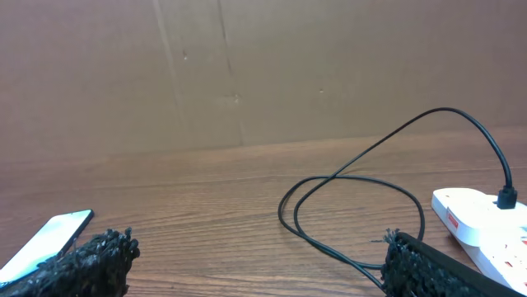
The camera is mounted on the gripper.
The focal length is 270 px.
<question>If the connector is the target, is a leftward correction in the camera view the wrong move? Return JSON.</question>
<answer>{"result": "yes"}</answer>
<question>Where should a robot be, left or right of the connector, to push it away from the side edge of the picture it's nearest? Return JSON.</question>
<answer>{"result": "right"}</answer>
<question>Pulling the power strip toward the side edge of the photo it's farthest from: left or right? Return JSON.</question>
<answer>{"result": "left"}</answer>
